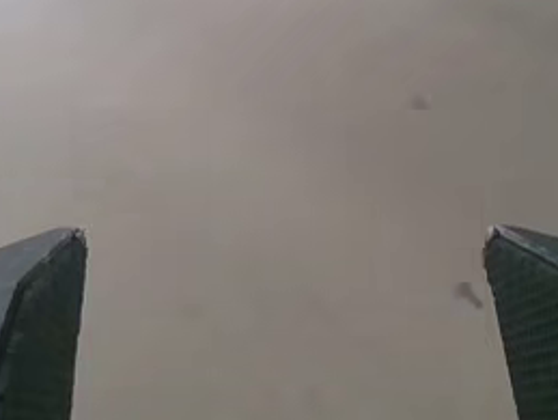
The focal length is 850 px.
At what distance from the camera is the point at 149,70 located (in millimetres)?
243

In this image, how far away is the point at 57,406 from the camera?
3.21 inches

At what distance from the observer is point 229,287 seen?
0.187m

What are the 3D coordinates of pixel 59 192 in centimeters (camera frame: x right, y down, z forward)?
(-5.3, -0.4, 20.0)

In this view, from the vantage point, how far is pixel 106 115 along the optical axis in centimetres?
22.5

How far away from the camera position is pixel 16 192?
0.197m

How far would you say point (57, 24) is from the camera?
25.3 cm

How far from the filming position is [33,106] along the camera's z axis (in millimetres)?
223

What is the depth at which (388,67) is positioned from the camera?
262 millimetres

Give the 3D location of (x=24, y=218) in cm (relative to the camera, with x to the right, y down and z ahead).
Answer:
(-5.8, 0.2, 19.1)

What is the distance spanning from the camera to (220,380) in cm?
16.8
